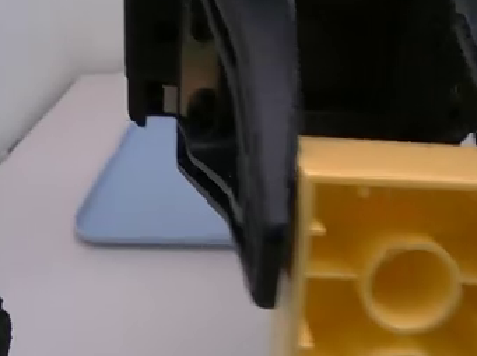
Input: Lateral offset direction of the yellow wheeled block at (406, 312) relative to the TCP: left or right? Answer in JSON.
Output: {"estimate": "right"}
